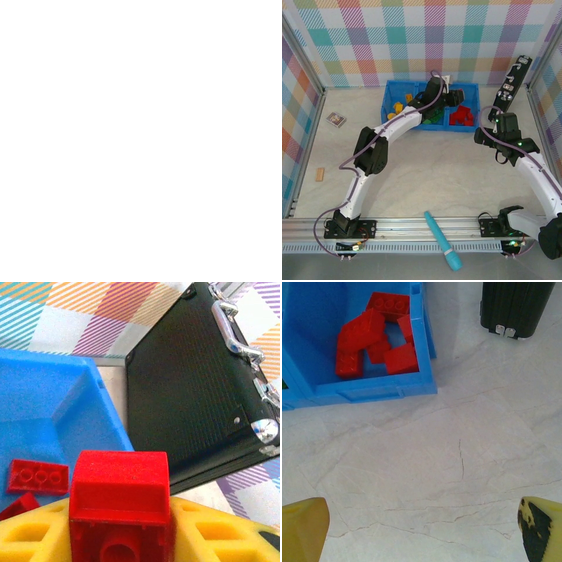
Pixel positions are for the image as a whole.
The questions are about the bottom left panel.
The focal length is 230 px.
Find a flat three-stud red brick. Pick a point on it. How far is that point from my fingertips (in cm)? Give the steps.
Where the fingertips would meet: pixel (121, 509), depth ≈ 9.3 cm
Flat three-stud red brick: pixel (36, 477), depth ≈ 24.8 cm
Forward = object depth − fingertip depth = 24.8 − 9.3 = 15.5 cm
Right of the fingertips ≈ -9.1 cm
Down from the fingertips ≈ 2.4 cm
Distance = √(forward² + right² + down²) = √(15.5² + (-9.1)² + 2.4²) = 18.1 cm
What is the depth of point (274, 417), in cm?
20.4
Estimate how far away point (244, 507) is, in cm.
52.0
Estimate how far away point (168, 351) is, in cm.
35.2
